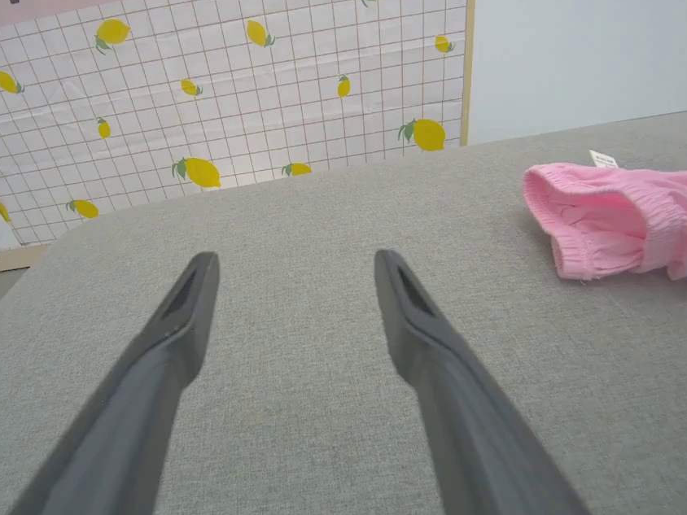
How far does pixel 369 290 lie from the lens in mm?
307

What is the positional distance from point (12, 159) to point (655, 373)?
123.2cm

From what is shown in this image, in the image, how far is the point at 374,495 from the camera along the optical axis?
0.205m

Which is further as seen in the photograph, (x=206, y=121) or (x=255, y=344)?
(x=206, y=121)

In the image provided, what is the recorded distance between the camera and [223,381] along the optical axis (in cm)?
25.3

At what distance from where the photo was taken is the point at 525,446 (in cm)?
6.6

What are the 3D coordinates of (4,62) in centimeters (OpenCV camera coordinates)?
(-76.1, -44.2, 75.1)

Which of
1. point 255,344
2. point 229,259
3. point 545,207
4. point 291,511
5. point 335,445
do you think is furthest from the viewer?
point 229,259

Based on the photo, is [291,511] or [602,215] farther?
[602,215]

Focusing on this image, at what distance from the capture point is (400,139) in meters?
1.037

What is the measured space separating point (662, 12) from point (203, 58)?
124.6 cm

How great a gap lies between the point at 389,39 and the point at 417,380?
3.168ft

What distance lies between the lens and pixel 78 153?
898mm

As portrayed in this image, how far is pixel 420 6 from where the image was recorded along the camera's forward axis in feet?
2.858

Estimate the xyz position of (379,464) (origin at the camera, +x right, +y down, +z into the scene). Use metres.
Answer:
(0.018, 0.107, 0.215)

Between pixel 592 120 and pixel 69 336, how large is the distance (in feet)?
4.826

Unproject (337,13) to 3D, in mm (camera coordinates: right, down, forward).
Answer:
(-12, -537, 846)

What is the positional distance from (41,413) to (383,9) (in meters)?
0.945

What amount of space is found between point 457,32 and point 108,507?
1.064 m

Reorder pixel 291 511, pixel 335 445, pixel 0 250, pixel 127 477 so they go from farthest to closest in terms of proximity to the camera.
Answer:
1. pixel 0 250
2. pixel 335 445
3. pixel 291 511
4. pixel 127 477

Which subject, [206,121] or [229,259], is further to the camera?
[206,121]

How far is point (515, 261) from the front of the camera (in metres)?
0.321

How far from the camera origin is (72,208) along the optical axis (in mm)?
977
